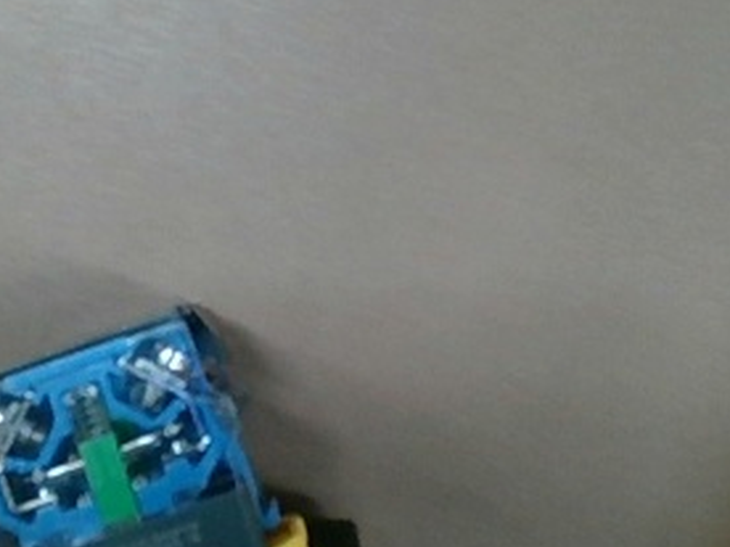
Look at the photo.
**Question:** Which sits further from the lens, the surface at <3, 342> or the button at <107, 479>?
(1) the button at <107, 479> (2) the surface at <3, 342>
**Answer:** (2) the surface at <3, 342>

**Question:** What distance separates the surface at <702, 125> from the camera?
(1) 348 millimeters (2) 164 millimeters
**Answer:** (2) 164 millimeters

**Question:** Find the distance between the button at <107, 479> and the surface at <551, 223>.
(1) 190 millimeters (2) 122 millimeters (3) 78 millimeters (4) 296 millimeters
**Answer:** (3) 78 millimeters

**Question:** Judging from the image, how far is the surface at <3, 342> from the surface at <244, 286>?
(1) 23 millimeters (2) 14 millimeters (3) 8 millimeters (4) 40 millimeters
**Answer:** (4) 40 millimeters

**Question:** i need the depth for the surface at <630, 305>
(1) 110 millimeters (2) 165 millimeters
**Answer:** (2) 165 millimeters

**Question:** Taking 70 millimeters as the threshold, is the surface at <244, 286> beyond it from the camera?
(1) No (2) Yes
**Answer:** (2) Yes

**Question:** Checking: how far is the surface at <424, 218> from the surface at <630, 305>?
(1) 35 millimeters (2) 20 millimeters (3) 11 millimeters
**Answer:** (1) 35 millimeters

